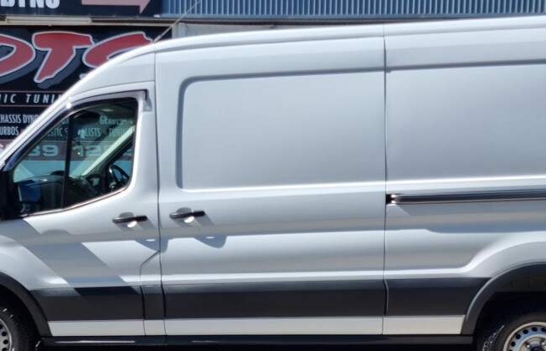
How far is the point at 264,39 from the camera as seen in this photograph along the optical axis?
15.1ft

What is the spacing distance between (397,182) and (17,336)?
10.2ft

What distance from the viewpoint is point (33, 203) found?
15.6ft

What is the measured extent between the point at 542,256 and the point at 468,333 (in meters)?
0.76

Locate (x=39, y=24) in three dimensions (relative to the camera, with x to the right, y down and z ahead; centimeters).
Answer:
(-410, -264, 1131)

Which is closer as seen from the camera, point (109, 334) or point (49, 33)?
point (109, 334)

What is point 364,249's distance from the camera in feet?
14.3

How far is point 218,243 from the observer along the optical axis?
448 centimetres

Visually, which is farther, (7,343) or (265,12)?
(265,12)

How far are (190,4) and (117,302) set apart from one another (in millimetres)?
7515

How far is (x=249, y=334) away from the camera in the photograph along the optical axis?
4572 millimetres

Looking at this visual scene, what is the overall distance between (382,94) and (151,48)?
5.77 ft

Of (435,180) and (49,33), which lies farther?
(49,33)

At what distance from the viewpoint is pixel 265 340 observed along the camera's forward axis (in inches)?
179

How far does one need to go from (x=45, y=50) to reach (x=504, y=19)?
29.8ft

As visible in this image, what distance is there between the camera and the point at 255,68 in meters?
4.52

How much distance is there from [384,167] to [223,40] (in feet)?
4.95

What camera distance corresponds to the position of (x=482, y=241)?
4.26 m

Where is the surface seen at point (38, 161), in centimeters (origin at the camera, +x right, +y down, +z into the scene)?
(-175, -10, 472)

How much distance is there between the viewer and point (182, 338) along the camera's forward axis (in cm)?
463

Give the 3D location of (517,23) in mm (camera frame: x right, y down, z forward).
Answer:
(1701, -1052, 4333)
